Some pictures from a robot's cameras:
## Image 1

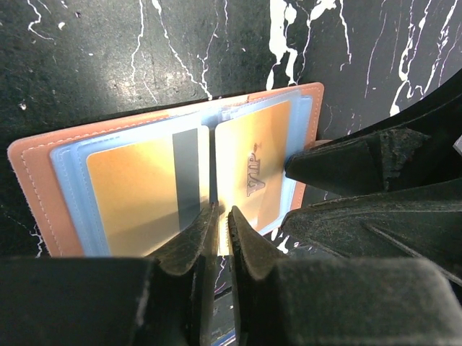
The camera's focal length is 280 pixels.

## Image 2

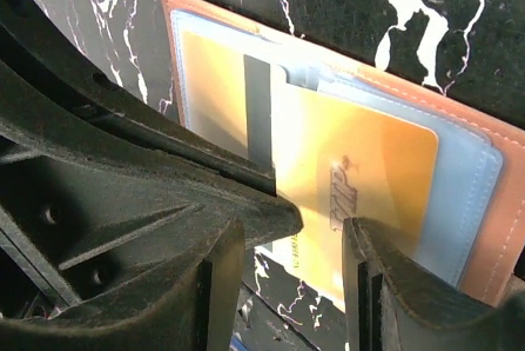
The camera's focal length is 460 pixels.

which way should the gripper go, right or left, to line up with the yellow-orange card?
right
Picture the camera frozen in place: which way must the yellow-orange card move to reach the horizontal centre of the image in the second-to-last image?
right
